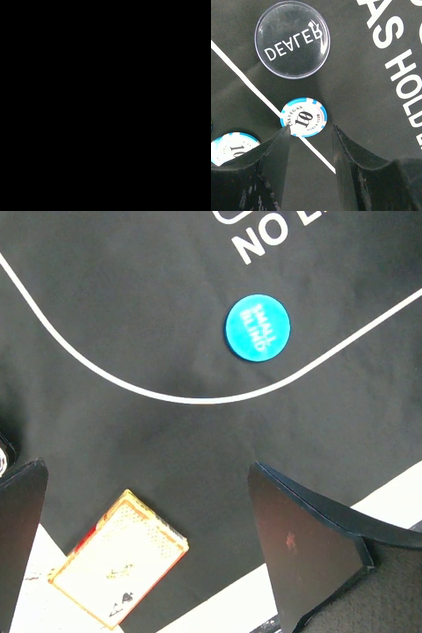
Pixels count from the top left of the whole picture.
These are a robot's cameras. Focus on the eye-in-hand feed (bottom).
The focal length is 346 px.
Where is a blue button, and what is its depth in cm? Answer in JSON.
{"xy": [257, 326], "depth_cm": 26.3}
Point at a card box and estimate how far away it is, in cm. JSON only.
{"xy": [119, 559], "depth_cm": 26.2}
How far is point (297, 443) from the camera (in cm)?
28.3
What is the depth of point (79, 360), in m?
0.263
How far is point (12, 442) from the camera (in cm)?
26.7
